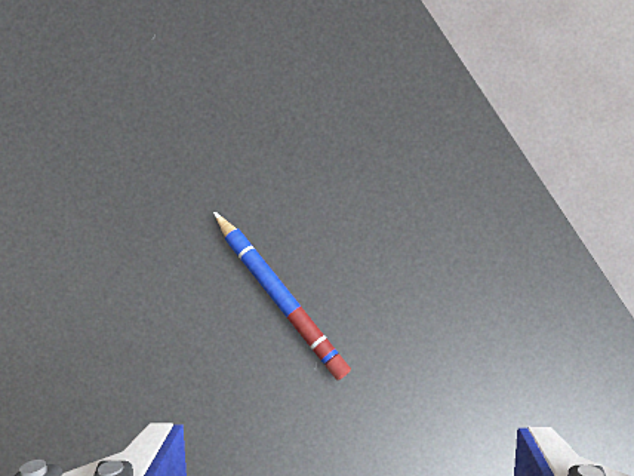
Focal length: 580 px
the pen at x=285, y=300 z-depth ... 29.6 cm
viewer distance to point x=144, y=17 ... 36.9 cm
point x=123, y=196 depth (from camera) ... 31.7 cm
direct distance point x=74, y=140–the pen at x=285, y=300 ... 14.8 cm
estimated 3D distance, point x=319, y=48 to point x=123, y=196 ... 16.0 cm
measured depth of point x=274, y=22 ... 38.4 cm
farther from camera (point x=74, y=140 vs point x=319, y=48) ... point x=319, y=48
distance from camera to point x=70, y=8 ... 36.3 cm
